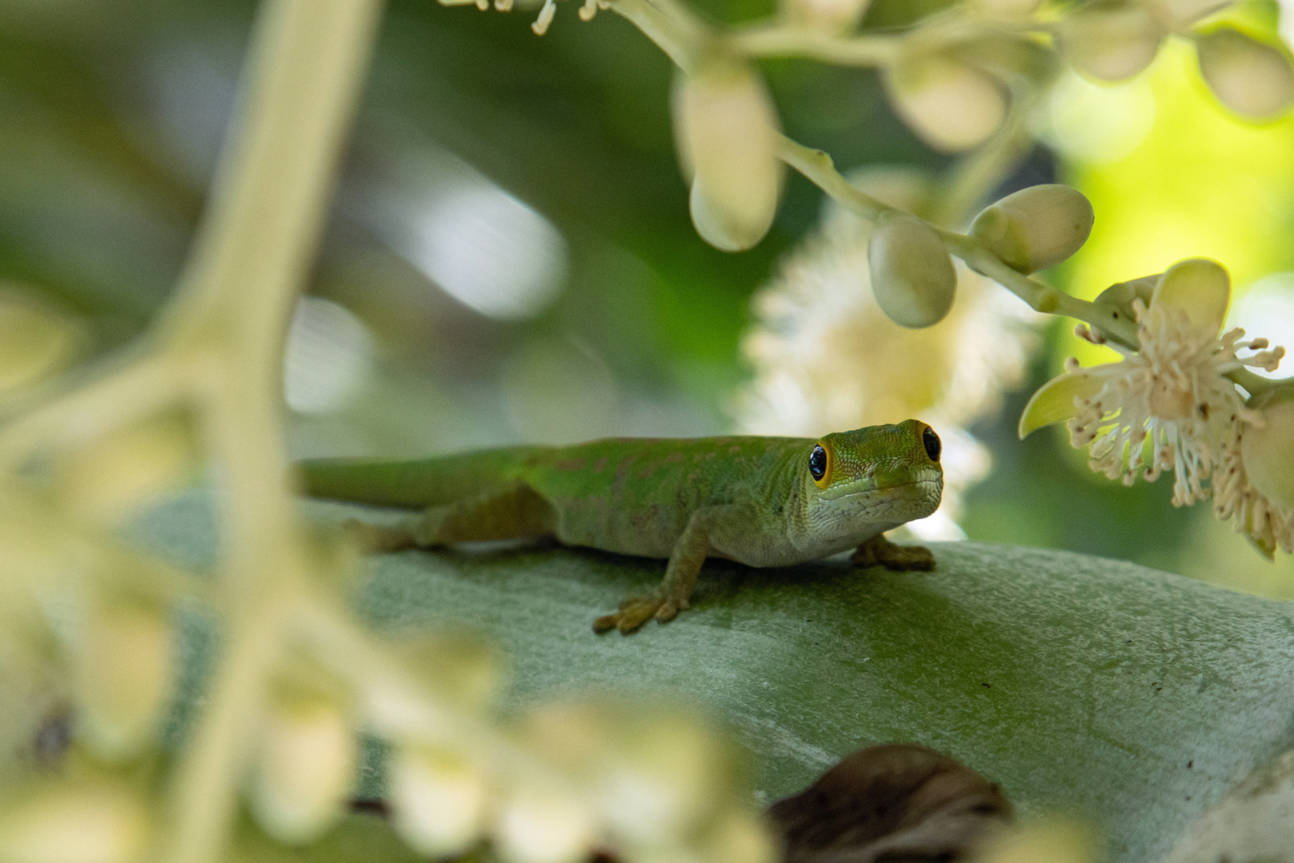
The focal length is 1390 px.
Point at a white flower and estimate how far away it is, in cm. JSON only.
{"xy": [879, 356], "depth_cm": 15.5}
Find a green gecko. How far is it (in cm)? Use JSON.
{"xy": [661, 503], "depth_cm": 14.7}
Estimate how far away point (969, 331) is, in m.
0.16
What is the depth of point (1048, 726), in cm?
9.4
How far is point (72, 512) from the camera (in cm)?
6.4
